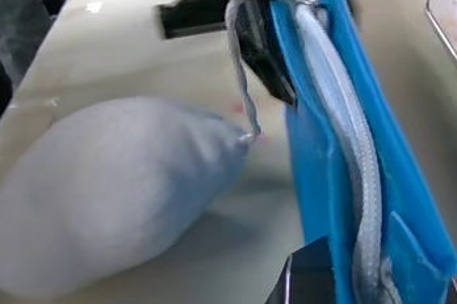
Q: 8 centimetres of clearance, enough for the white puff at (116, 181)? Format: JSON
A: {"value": true}
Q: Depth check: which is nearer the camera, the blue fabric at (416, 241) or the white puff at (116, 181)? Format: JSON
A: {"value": "blue fabric"}
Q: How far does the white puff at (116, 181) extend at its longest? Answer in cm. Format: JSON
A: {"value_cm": 8.0}
